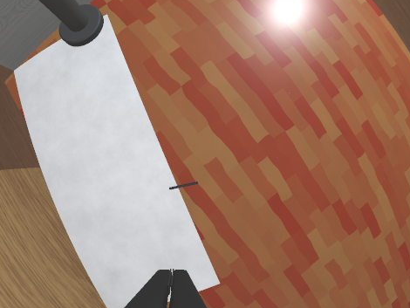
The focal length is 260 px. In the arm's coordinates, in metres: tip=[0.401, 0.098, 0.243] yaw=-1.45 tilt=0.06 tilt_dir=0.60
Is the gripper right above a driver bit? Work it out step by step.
Driver bit: pixel (183, 185)
Where the gripper would land: (188, 196)
Offset right in the image ≈ -0.009 m
Offset up in the image ≈ 0.019 m
Image right, in the arm's axes = (cos(yaw), sin(yaw)) = (cos(-1.45), sin(-1.45)) = (0.121, -0.993)
Image up, in the arm's axes = (-sin(yaw), cos(yaw)) = (0.993, 0.121)
Move = offset right × image right + offset up × image up = -0.009 × (0.121, -0.993) + 0.019 × (0.993, 0.121) = (0.018, 0.011) m
New position = tip + move = (0.401, 0.098) + (0.018, 0.011) = (0.419, 0.109) m
Length of the move = √(0.018² + 0.011²) = 0.021 m
Lined up (within 0.02 m)? 0.021 ≥ 0.02, so no
